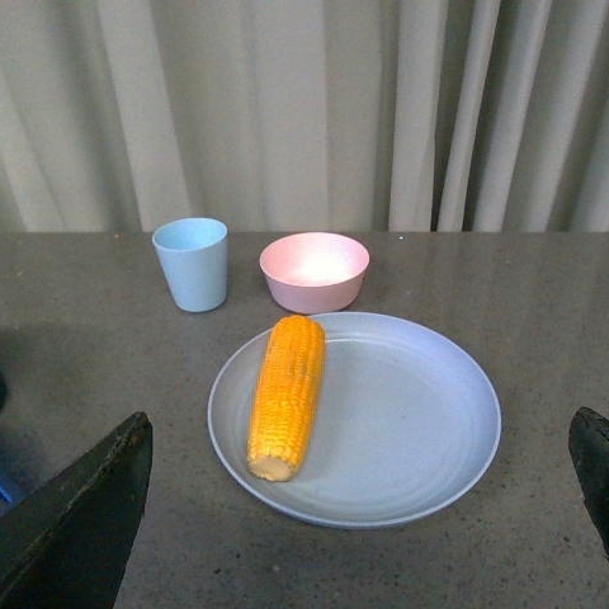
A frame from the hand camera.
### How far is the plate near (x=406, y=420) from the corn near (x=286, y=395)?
That's roughly 10.4cm.

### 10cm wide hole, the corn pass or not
yes

